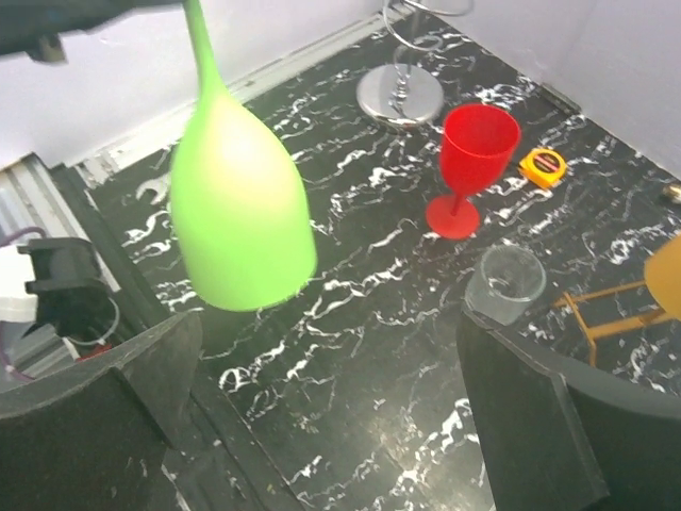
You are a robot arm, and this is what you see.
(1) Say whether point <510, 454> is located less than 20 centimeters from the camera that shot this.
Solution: yes
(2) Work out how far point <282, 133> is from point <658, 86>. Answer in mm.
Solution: Roughly 547 millimeters in a straight line.
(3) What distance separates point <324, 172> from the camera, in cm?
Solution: Around 69.3 centimeters.
